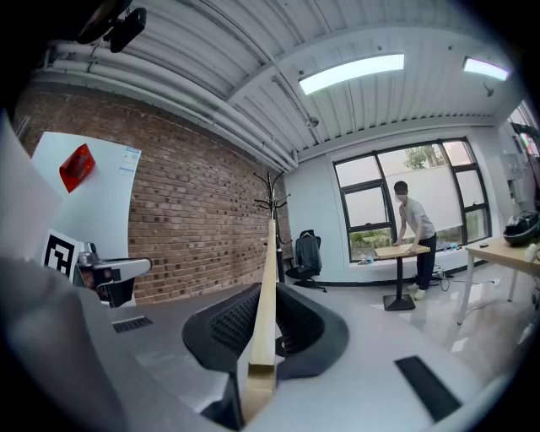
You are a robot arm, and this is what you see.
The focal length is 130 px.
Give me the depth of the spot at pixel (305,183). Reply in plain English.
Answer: By my estimate, the spot at pixel (305,183) is 2.68 m from the camera.
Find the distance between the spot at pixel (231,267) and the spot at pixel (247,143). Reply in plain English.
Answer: Straight-line distance, the spot at pixel (231,267) to the spot at pixel (247,143): 1.75 m.
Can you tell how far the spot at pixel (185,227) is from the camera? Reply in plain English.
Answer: The estimated depth of the spot at pixel (185,227) from the camera is 1.06 m.
